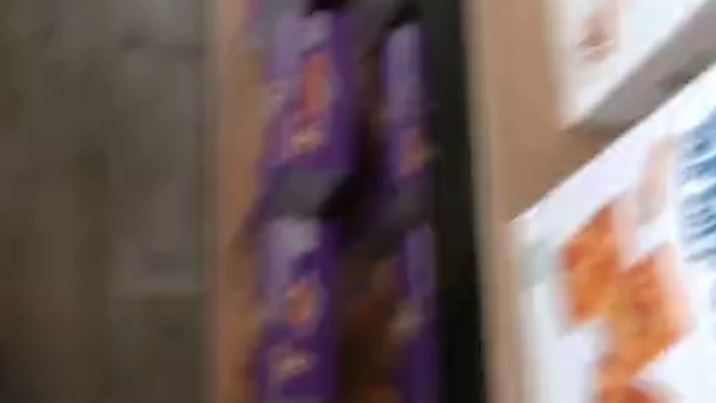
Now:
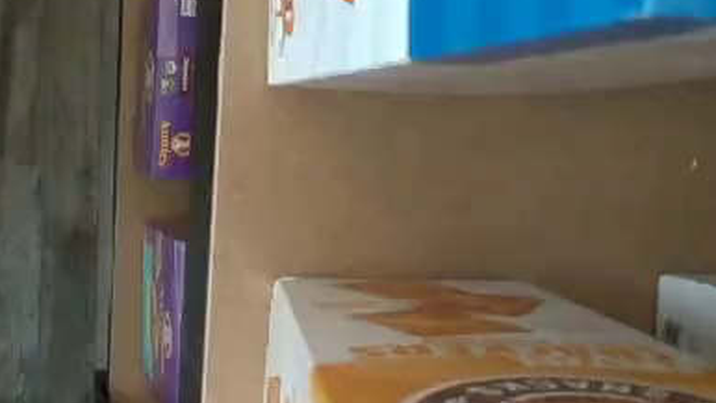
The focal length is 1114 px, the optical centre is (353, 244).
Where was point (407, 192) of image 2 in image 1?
out of view
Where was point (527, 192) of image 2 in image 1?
out of view
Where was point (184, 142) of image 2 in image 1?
out of view
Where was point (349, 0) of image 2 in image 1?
out of view
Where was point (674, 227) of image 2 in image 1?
out of view
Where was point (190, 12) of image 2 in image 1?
out of view
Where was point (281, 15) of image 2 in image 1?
out of view
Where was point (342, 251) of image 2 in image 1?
out of view
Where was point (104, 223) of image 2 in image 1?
out of view
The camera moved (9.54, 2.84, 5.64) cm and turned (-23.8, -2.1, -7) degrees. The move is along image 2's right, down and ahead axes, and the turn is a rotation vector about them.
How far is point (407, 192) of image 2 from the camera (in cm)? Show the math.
Same point in image 1: out of view, so can't triangulate
Depth by eye ~ 32.1 cm
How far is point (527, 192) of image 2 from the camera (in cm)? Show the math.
Same point in image 1: out of view, so can't triangulate
Depth by eye ~ 33.1 cm
